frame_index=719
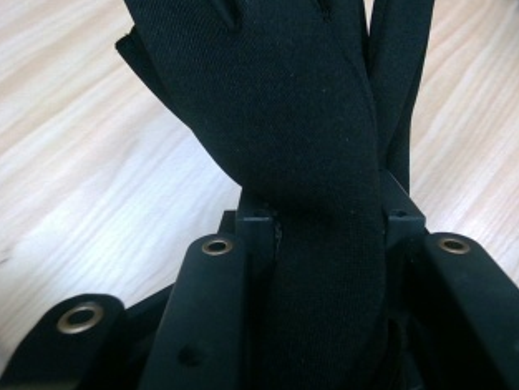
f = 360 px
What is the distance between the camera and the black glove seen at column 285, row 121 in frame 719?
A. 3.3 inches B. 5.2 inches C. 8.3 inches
A
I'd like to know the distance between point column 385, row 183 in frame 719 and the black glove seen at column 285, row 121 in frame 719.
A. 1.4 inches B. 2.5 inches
A
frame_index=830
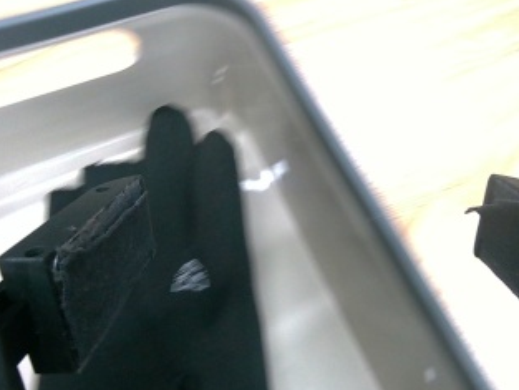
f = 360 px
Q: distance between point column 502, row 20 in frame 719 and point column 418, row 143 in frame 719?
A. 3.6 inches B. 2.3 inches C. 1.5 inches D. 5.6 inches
D
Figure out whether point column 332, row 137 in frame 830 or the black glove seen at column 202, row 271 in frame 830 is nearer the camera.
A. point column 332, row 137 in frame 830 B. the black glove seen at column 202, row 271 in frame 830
A
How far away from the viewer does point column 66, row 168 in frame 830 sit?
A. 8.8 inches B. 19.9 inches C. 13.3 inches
A
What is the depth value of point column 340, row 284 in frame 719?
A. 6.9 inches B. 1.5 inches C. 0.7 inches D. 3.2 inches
D
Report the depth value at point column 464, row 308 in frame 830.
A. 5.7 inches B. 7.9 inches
B
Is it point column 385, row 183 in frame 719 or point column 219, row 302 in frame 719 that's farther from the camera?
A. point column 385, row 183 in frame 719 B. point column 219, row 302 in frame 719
A
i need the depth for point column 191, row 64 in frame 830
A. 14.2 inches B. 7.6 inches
B
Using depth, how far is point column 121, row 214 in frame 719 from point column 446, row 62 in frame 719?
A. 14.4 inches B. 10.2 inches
B
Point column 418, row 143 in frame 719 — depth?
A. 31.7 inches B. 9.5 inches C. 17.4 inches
B
